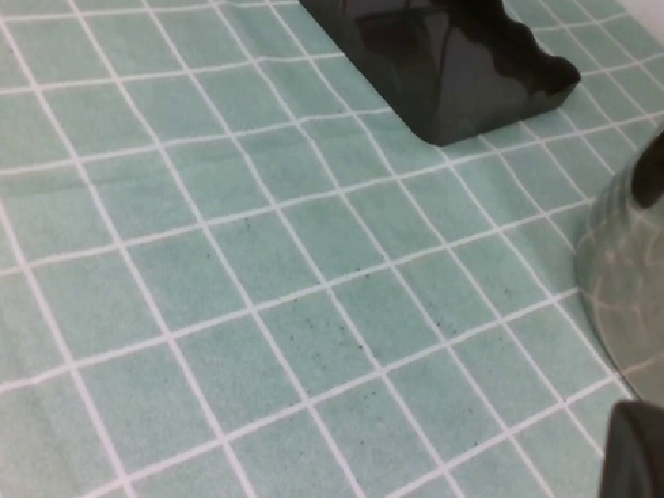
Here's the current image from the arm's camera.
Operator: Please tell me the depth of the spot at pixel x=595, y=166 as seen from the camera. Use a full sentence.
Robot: The depth of the spot at pixel x=595, y=166 is 51.1 centimetres.
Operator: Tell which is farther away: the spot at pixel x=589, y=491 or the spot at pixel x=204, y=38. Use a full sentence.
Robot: Given the spot at pixel x=589, y=491 and the spot at pixel x=204, y=38, the farther one from the lens is the spot at pixel x=204, y=38.
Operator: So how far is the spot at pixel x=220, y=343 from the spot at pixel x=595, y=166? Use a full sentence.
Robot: The direct distance between the spot at pixel x=220, y=343 and the spot at pixel x=595, y=166 works out to 28.5 centimetres.
